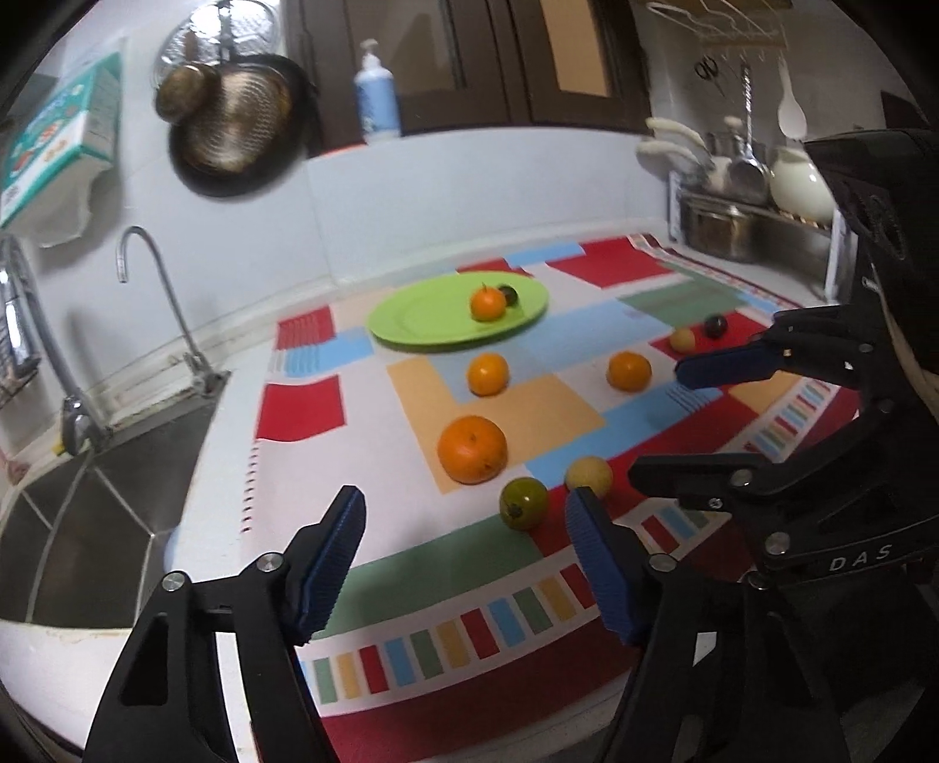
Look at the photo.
Distance from camera: which is greater, the green fruit at column 523, row 503 or the soap bottle? Format: JSON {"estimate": "soap bottle"}
Between the pan and the yellow fruit at column 589, row 474, what's closest to the camera? Format: JSON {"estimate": "yellow fruit"}
Not the length, the width: how wide is the green fruit at column 523, row 503 (centimeters)? Format: JSON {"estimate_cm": 2.6}
Could you estimate how far the patchwork mat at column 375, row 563 is from the camera (centimeters)? Format: JSON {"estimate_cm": 17.8}
